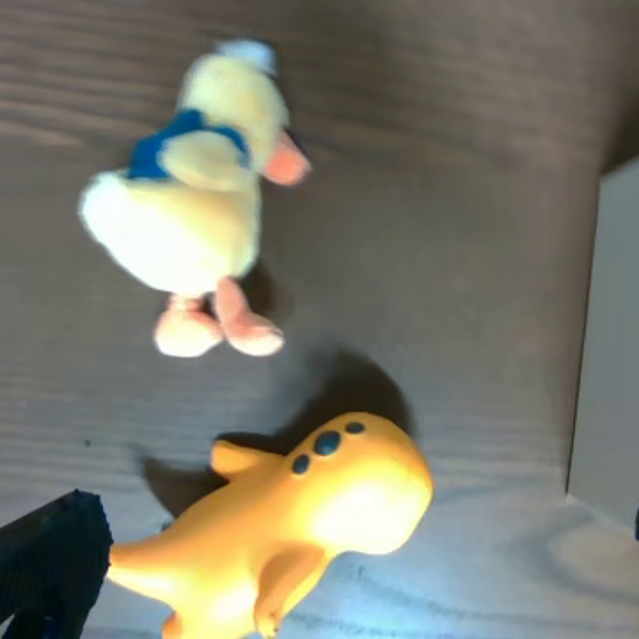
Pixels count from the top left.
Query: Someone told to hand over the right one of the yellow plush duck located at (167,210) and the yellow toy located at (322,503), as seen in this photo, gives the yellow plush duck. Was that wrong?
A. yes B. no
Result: A.
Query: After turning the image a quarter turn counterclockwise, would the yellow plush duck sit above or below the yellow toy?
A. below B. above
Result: A.
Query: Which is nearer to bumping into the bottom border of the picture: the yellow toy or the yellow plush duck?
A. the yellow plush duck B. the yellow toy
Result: B.
